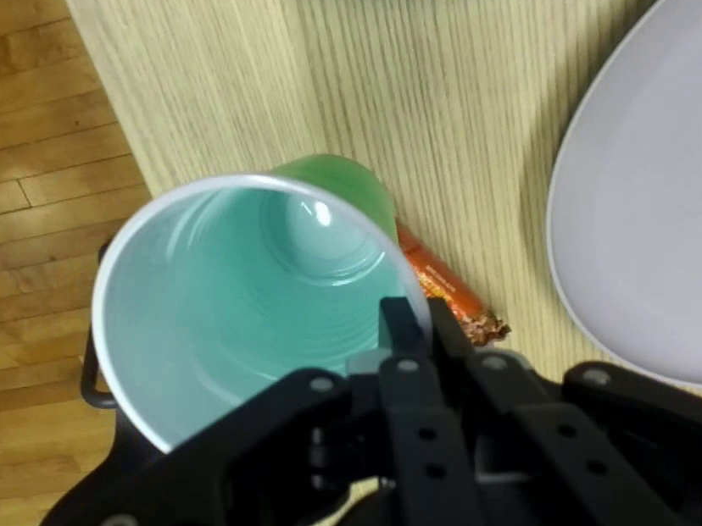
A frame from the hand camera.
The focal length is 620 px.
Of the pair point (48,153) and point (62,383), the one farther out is point (62,383).
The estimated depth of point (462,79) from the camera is 301 mm.
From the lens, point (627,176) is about 324 mm away.
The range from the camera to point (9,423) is 1407 mm.
